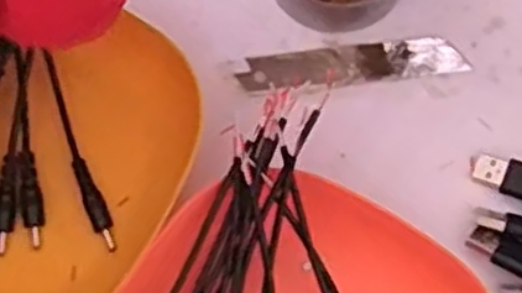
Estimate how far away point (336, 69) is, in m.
0.383
